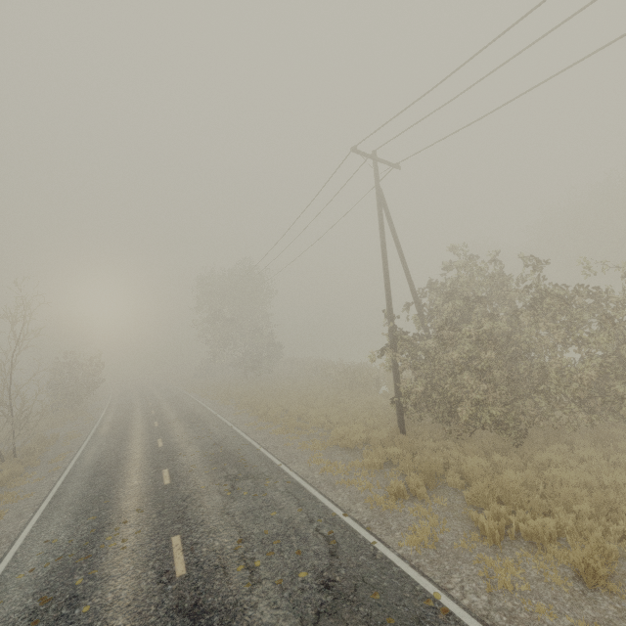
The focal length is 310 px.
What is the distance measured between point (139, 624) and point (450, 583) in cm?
526

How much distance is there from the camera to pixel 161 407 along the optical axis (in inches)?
1015

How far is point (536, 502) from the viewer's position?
682 cm

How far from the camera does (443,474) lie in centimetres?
951

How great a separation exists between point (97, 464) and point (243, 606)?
39.1 ft

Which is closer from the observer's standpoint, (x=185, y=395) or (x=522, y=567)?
(x=522, y=567)

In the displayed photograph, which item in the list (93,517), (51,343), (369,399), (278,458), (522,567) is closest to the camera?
(522,567)

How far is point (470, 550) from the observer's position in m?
6.12

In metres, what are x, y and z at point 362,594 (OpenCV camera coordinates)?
(0.83, 4.70, 5.23)

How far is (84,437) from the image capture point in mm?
19672

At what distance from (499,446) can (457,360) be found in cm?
305

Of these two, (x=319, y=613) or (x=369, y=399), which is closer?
(x=319, y=613)

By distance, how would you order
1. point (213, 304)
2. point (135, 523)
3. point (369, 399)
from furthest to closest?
point (213, 304)
point (369, 399)
point (135, 523)

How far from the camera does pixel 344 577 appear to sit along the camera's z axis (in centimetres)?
563

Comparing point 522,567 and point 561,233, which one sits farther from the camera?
point 561,233

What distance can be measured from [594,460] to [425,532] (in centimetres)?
526

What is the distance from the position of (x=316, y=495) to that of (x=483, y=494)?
4253 millimetres

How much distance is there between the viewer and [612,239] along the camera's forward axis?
2822 cm

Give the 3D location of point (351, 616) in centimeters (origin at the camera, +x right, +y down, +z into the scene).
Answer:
(60, 468, 483)

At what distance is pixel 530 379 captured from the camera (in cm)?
1116

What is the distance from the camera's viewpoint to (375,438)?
486 inches

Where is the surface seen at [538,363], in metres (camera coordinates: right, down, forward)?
(7.94, 1.77, 11.02)
